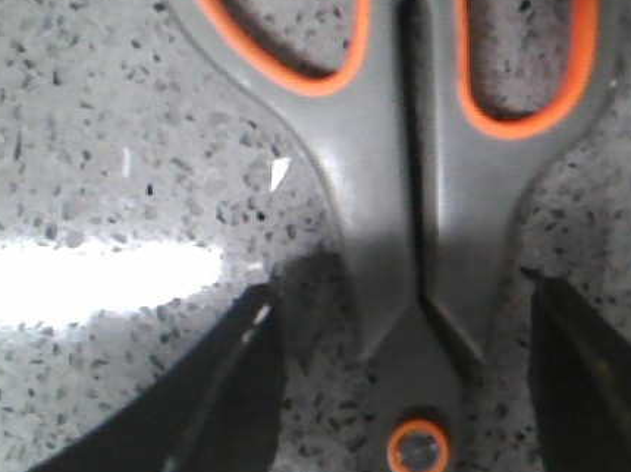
What's the planar correction from the current tool axis to the scissors at (421, 248) in inches? right: 0.1, up: 0.3
Could you estimate how far the scissors at (421, 248) is from the camera in inches? 5.0
